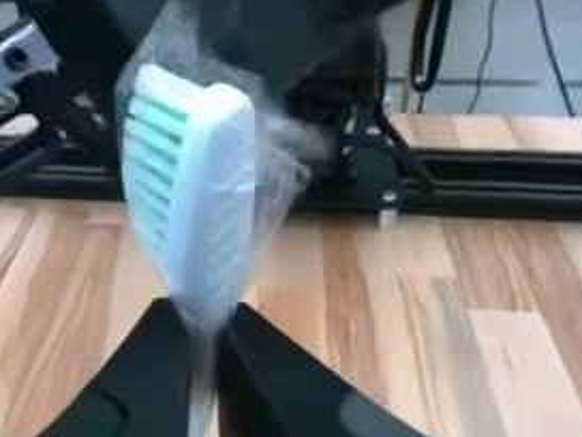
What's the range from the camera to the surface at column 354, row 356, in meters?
about 0.430 meters
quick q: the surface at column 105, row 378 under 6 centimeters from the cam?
no
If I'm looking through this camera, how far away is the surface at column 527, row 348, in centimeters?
about 44.9 centimeters
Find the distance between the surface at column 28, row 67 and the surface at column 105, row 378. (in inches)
about 4.2 inches
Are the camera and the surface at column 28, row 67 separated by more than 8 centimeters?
yes
